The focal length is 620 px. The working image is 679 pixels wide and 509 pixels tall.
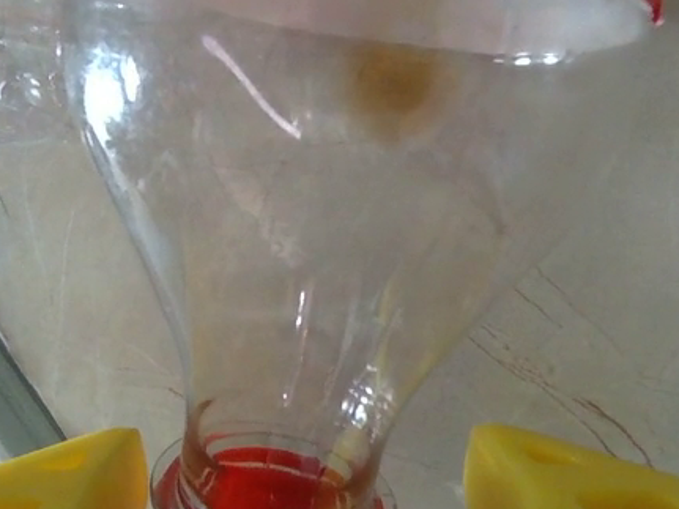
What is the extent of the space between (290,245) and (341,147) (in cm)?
1.8

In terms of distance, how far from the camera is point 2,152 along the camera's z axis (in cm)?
12.4

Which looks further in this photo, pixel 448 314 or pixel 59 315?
pixel 59 315

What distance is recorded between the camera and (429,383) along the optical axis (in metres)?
0.108

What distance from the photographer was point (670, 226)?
0.094 m

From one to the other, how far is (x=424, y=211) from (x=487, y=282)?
0.61 inches

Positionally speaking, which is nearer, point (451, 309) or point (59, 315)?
point (451, 309)

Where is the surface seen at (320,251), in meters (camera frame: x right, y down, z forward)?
(-0.003, -0.001, 0.100)

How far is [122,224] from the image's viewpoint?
0.119 metres

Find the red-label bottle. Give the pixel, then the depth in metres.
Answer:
(317, 207), 0.099 metres

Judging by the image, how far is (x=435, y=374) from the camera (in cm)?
10.7

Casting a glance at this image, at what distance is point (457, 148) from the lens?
0.097m

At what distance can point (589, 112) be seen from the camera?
9.4 cm

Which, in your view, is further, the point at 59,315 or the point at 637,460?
the point at 59,315

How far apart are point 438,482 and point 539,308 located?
3.6 cm

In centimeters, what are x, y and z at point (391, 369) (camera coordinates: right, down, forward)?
(0.9, 1.9, 10.6)

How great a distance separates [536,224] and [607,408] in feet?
0.102

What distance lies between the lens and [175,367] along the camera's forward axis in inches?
4.74
